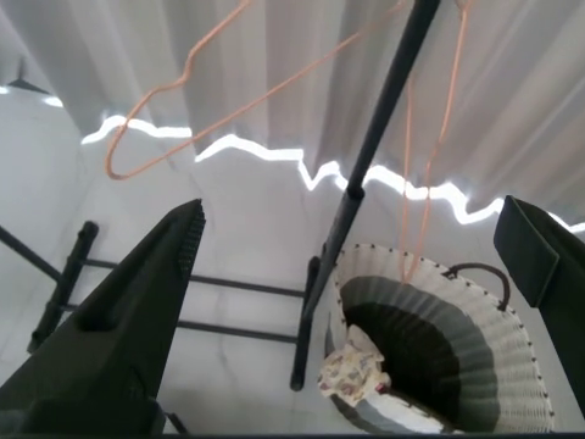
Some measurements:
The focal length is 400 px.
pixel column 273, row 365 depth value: 45 in
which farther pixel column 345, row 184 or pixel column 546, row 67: pixel column 345, row 184
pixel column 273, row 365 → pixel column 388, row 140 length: 31 in
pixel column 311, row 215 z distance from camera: 54 in
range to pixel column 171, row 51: 45 in
